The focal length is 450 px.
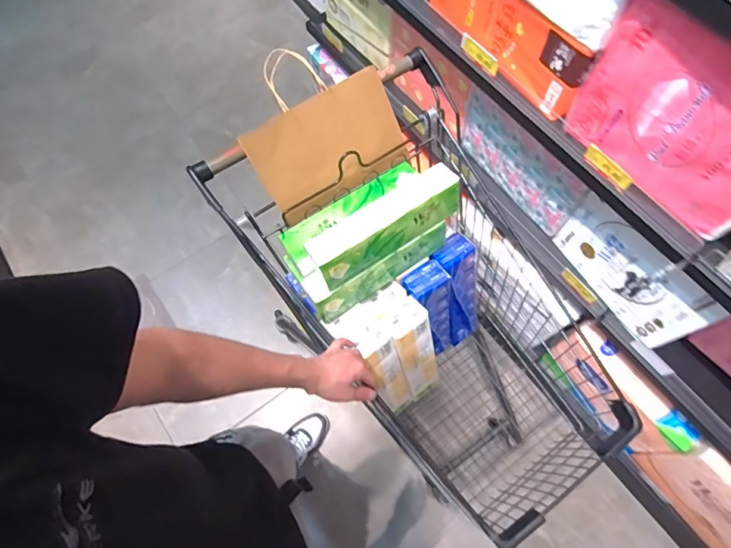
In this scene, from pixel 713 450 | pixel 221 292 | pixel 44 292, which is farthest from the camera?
pixel 221 292

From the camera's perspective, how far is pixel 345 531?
127.9 cm

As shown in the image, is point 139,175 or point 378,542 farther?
point 139,175

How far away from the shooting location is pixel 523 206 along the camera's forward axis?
43.16 inches

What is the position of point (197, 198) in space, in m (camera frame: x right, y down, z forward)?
(-0.686, -0.311, 1.848)

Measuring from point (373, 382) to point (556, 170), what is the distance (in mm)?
616

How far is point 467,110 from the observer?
3.525 feet

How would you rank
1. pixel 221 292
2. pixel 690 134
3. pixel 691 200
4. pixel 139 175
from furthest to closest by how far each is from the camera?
1. pixel 139 175
2. pixel 221 292
3. pixel 691 200
4. pixel 690 134

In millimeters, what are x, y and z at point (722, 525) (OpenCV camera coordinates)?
(830, 585, 1005)

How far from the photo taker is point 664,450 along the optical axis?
3.540 feet

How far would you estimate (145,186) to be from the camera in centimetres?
185.0

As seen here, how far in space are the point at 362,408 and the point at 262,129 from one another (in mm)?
959

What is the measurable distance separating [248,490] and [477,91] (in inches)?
37.00

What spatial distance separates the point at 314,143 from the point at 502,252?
0.50 m

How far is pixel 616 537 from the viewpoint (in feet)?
3.99

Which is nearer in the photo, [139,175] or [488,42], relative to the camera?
[488,42]

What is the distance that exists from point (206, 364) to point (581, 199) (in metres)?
0.81

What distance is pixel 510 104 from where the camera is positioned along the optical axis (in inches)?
34.62

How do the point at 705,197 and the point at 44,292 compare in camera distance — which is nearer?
the point at 44,292

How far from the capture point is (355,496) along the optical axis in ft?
4.33

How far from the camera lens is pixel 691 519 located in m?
1.10

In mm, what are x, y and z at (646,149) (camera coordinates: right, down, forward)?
(445, -198, 690)

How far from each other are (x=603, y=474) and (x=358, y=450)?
70.4cm
